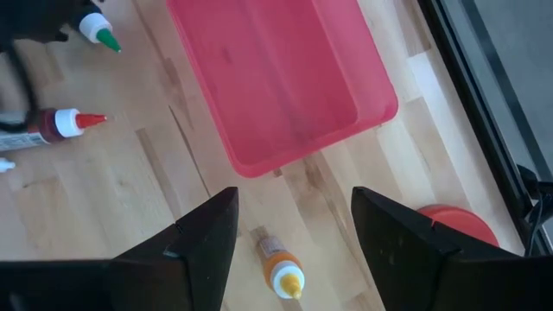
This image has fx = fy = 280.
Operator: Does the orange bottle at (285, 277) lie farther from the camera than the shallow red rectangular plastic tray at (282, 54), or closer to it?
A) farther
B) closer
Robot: B)
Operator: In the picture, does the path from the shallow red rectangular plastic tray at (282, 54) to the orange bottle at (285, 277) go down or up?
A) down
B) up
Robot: A)
